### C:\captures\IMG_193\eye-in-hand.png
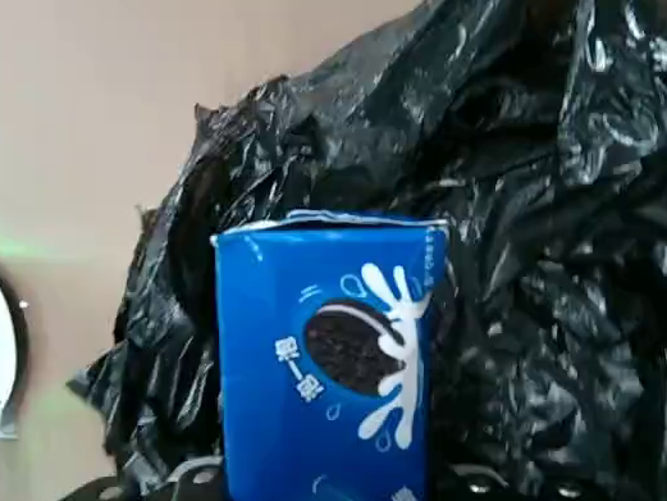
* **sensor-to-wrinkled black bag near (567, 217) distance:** 18.4 centimetres
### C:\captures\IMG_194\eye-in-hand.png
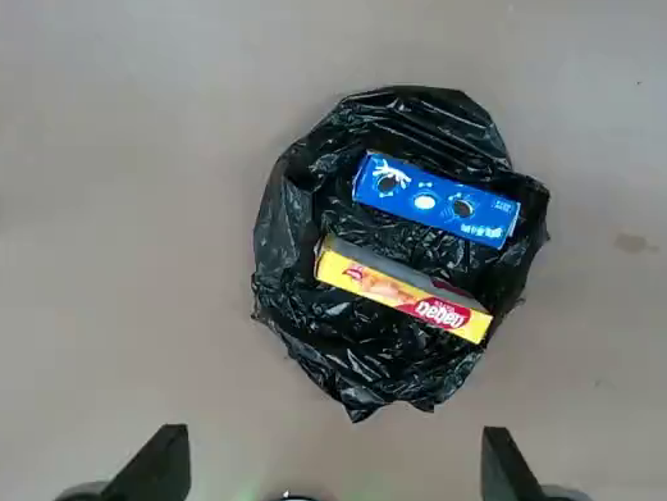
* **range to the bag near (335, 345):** 59.4 centimetres
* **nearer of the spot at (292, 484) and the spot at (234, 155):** the spot at (234, 155)
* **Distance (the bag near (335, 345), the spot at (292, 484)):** 26.0 centimetres
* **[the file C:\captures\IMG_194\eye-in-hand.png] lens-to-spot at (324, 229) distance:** 58.8 centimetres
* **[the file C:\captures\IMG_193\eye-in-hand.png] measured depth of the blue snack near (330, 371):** 9.0 centimetres
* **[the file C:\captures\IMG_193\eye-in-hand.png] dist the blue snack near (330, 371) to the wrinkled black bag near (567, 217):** 13.4 centimetres
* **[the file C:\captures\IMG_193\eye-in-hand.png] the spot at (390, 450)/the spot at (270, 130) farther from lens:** the spot at (270, 130)
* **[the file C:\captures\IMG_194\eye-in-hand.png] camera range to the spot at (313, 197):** 53.4 centimetres
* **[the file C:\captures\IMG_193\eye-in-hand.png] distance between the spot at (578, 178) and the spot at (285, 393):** 13.3 centimetres
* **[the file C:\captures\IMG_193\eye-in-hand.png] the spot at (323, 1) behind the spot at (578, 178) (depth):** 9.7 centimetres
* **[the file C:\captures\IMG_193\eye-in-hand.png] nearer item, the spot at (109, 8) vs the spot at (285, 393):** the spot at (285, 393)
